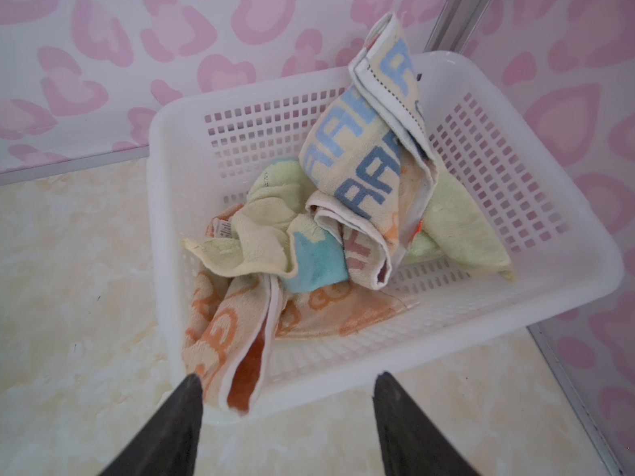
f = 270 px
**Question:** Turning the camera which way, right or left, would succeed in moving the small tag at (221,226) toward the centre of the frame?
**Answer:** left

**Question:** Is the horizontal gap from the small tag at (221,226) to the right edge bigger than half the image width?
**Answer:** yes

